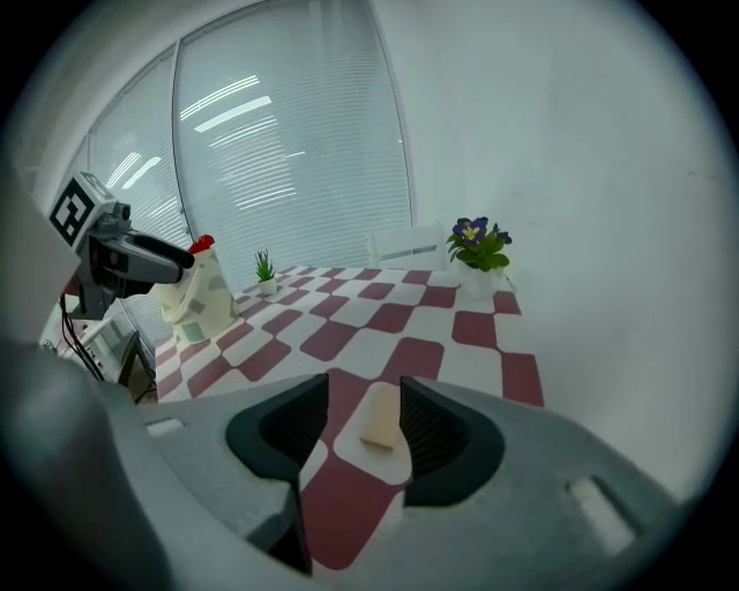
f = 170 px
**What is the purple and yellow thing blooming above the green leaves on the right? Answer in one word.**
Flower

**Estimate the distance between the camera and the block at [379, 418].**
Depth: 5.4 inches.

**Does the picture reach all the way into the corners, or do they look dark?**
The corners are dark because the wide, round lens view doesn't fill them.

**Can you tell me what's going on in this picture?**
A gripper with black fingers is positioned around a small beige block on a table with a red and white checkered surface, with potted plants, another robotic gripper and blind-covered windows beyond.

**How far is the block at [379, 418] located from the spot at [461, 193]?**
It's about 37.0 inches.

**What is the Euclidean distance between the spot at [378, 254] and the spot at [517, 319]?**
~22.8 inches

